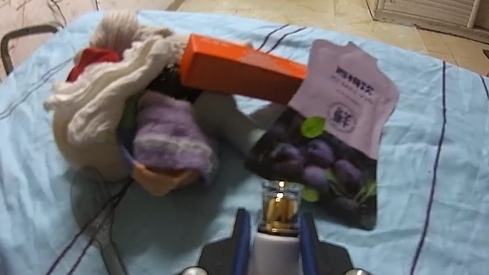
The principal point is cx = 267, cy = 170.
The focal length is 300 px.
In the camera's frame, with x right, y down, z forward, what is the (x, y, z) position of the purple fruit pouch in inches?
(1.2, -0.2, 6.9)

